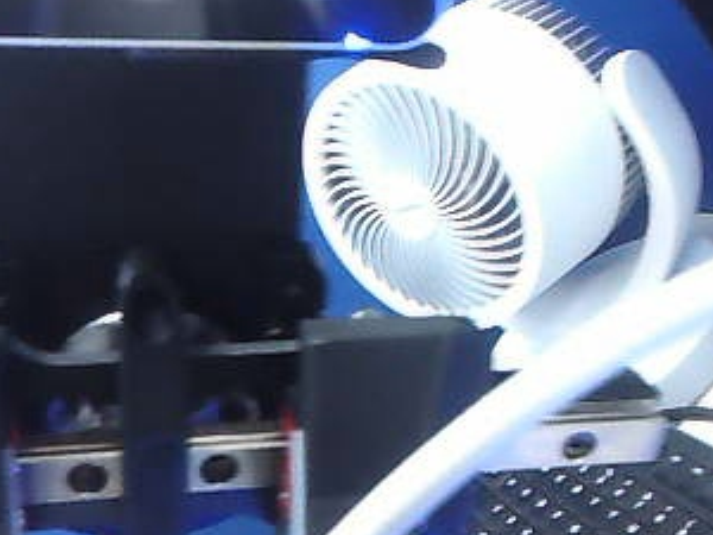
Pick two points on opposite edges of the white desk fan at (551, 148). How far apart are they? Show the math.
Real span ≈ 24.5 cm
Edges: (345, 265), (665, 84)
Span in the image = √((665 - 345)² + (265 - 84)²) = 368 px
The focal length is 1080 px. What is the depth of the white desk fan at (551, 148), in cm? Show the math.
Depth = focal length × real span / span in the image = 1080 × 24.5 / 368 = 71.9 cm
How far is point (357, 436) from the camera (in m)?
0.147
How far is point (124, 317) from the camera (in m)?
0.159
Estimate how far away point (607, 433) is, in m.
0.176
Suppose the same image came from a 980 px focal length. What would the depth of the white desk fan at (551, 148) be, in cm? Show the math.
Depth = focal length × real span / span in the image = 980 × 24.5 / 368 = 65.2 cm
